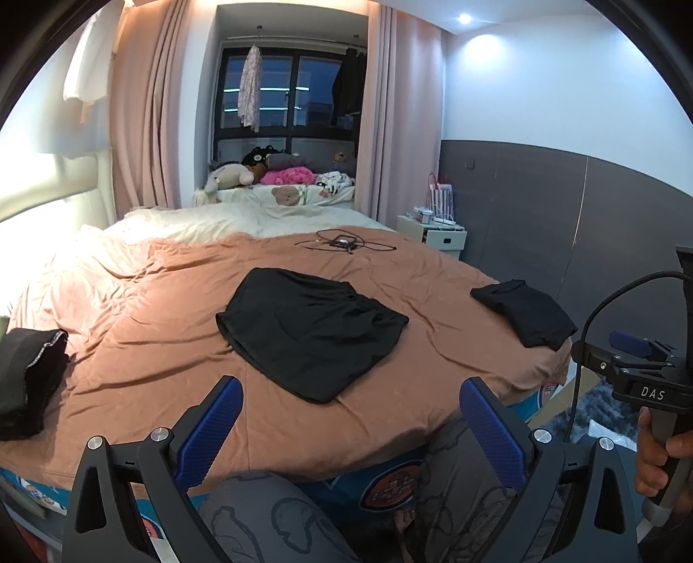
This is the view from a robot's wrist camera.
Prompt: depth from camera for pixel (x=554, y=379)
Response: 0.556 metres

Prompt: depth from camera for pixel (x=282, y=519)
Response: 0.184 metres

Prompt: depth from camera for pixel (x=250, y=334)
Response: 0.475 metres

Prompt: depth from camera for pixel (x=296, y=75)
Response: 1.776 metres

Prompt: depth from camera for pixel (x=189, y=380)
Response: 0.396 metres

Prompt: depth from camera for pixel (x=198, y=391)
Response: 0.377 metres

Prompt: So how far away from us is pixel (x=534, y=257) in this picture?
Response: 1.330 metres

